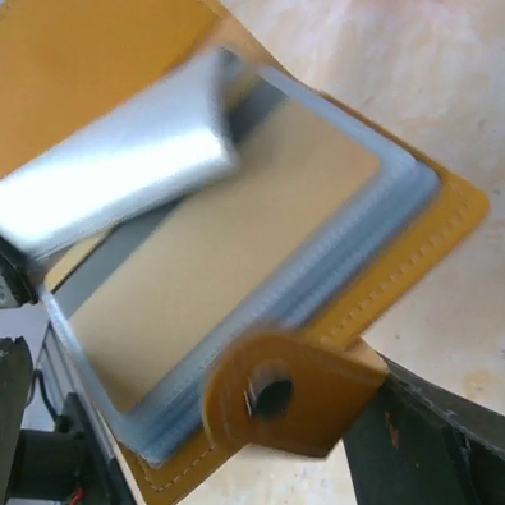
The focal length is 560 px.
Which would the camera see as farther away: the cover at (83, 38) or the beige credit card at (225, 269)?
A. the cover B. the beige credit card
A
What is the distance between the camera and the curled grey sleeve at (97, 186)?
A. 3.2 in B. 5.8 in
B
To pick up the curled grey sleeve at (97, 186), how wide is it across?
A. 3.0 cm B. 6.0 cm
A
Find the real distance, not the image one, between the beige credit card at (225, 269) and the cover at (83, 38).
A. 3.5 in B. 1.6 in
A
